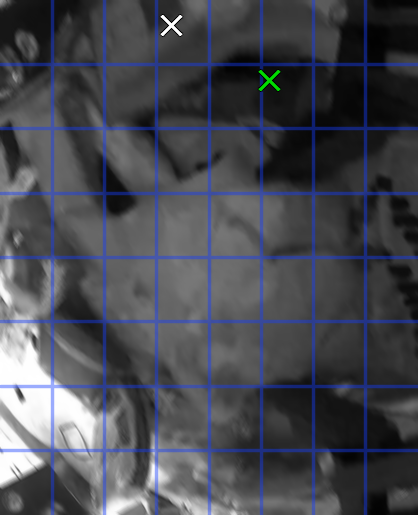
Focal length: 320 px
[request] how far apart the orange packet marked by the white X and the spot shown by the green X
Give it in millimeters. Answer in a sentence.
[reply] Measured point to point, the orange packet marked by the white X and the spot shown by the green X are 37 mm apart.
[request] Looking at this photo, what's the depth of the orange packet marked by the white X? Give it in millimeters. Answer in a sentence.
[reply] The photo places the orange packet marked by the white X at a depth of 85 mm.
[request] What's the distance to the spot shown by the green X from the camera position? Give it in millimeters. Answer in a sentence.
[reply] The spot shown by the green X lies at roughly 93 mm from the camera.
